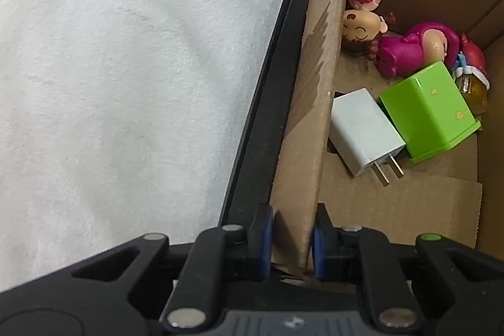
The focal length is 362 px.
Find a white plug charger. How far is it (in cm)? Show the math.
Location: (364, 138)
Endpoints: (339, 155), (390, 122)
Size in the image = √((390 − 339)² + (155 − 122)²) = 61 px
Physical size ≈ 3.6 cm
Depth = focal length × physical size ÷ size in the image = 362 × 3.6 ÷ 61 = 21.4 cm
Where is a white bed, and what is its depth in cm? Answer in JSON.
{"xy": [79, 21], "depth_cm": 22.3}
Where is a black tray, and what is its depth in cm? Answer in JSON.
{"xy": [248, 152], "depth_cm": 21.3}
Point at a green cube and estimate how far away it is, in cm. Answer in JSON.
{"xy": [432, 109], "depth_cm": 19.1}
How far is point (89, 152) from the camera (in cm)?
19.4
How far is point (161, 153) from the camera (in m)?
0.203
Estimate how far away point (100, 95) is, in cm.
20.7
